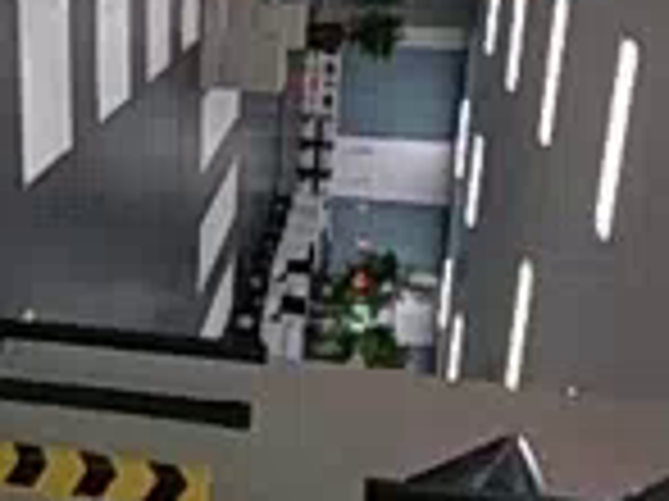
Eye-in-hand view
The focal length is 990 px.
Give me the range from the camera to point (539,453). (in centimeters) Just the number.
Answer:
288.8
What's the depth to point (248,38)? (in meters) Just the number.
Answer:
6.819
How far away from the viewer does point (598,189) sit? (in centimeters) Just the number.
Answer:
703.9
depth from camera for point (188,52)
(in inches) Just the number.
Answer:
243.1
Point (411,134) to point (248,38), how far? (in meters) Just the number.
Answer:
8.658
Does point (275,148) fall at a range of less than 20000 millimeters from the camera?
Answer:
yes
